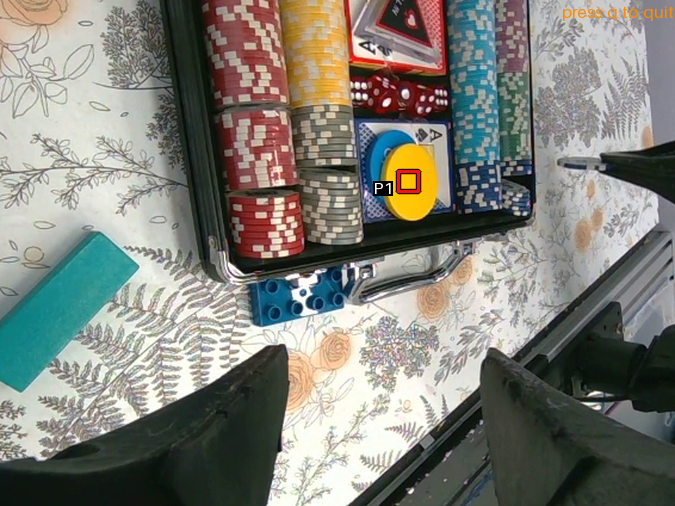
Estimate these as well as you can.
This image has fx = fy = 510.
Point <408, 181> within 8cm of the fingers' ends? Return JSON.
{"estimate": false}
